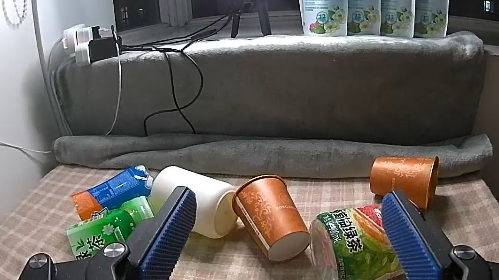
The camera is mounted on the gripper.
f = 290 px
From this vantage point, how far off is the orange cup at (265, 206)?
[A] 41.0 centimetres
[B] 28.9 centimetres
[B] 28.9 centimetres
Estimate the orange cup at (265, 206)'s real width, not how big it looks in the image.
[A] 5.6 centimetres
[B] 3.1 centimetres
[A] 5.6 centimetres
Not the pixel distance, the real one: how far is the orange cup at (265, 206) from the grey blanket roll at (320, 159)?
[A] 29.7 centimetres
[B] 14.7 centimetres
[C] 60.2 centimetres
[B] 14.7 centimetres
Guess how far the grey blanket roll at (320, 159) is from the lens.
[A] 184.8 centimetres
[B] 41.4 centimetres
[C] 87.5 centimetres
[B] 41.4 centimetres
